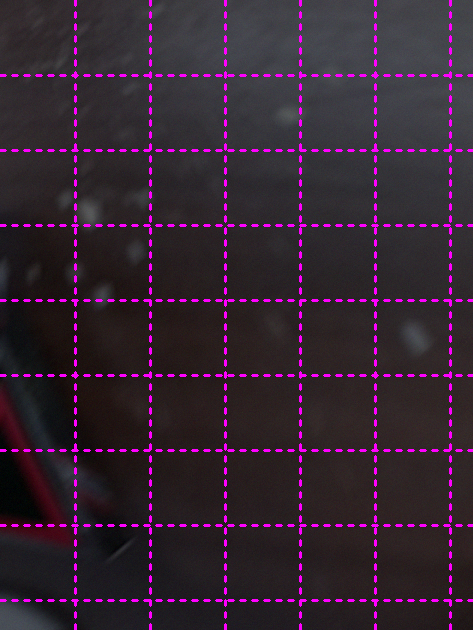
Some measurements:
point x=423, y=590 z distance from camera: 82 mm
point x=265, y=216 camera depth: 90 mm
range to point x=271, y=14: 90 mm
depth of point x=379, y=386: 85 mm
